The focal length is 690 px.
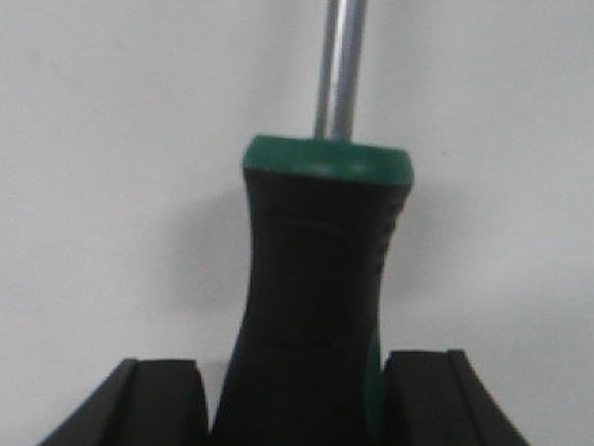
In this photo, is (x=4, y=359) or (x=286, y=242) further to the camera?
(x=4, y=359)

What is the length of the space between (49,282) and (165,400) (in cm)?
5.5

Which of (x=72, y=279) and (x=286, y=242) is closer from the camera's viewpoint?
(x=286, y=242)

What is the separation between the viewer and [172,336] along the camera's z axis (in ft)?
0.457

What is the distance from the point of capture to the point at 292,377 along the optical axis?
98 millimetres

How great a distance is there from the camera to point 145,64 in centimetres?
13.9

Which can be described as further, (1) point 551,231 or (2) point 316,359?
(1) point 551,231

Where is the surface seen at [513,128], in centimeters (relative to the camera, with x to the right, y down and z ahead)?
(4.3, -1.9, 13.9)

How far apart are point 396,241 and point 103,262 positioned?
59 mm

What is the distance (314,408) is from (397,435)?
0.039ft

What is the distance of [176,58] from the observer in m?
0.139

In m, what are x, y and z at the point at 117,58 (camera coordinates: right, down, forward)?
(-0.036, -0.033, 0.138)

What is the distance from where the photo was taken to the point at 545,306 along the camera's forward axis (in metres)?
0.140

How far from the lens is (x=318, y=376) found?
3.84 inches

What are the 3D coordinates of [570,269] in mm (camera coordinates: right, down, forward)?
(55, 9, 140)

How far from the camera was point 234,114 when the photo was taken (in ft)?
0.456

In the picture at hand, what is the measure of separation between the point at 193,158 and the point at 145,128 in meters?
0.011

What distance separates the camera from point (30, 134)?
13.9 cm

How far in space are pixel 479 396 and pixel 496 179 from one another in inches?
2.24

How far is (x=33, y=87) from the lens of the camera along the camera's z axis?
0.456 ft
